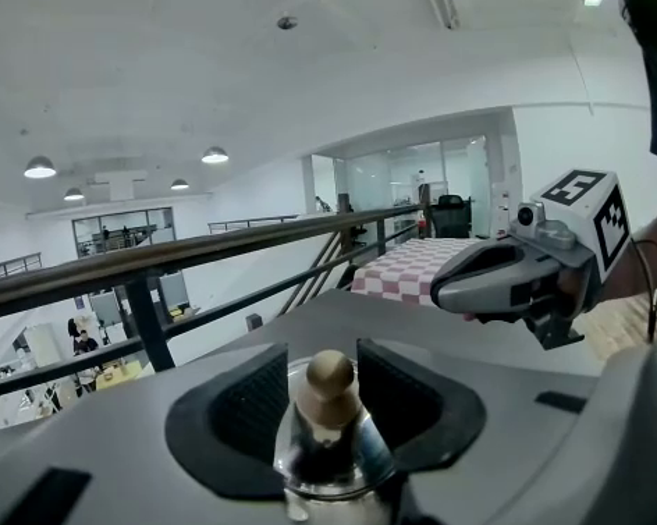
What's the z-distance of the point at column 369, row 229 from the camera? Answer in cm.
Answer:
About 460.0 cm
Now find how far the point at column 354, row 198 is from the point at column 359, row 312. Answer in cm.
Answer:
About 474.0 cm
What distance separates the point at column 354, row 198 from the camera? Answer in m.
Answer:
About 5.027 m
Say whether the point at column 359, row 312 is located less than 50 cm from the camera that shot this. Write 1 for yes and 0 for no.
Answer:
0
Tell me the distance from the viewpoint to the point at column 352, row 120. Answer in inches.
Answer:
About 113.6 in
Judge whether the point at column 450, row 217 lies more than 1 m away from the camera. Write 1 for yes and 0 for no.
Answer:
1
